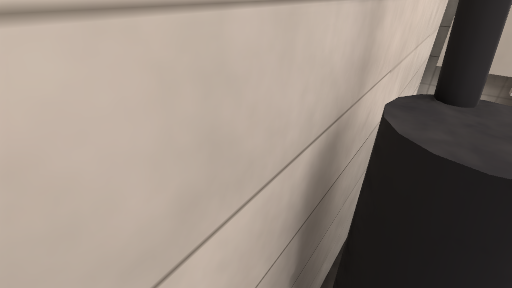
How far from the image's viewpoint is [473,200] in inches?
7.87

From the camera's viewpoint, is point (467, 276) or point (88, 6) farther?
point (467, 276)

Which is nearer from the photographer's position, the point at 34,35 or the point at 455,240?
the point at 34,35

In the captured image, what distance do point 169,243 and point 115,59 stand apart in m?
0.11

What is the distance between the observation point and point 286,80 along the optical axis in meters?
0.22

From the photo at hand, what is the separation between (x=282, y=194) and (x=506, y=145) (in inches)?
7.84

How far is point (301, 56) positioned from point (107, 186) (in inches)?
6.97

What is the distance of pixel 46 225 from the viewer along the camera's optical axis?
3.98 inches

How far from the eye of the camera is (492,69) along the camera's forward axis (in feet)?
4.19

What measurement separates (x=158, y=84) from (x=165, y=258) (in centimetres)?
10.6

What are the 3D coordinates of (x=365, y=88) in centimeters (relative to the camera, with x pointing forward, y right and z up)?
(46.0, 18.6, 9.5)

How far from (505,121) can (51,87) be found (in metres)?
0.36

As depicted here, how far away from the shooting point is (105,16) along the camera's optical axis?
0.10 m

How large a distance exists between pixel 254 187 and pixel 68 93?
0.536ft

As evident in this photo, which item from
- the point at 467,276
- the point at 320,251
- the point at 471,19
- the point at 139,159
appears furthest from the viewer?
the point at 320,251

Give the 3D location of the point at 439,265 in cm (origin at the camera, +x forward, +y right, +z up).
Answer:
(23.7, 16.1, -10.7)

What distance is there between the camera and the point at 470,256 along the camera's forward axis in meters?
0.22

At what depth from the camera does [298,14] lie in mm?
202

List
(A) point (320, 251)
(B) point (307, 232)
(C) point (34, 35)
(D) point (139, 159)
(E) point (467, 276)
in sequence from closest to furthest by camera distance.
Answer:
(C) point (34, 35)
(D) point (139, 159)
(E) point (467, 276)
(B) point (307, 232)
(A) point (320, 251)

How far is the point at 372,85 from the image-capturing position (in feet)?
1.64

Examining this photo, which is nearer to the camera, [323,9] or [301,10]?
[301,10]

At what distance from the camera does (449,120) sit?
0.863 feet

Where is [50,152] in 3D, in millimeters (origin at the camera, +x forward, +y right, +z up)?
(94, -72, -3)
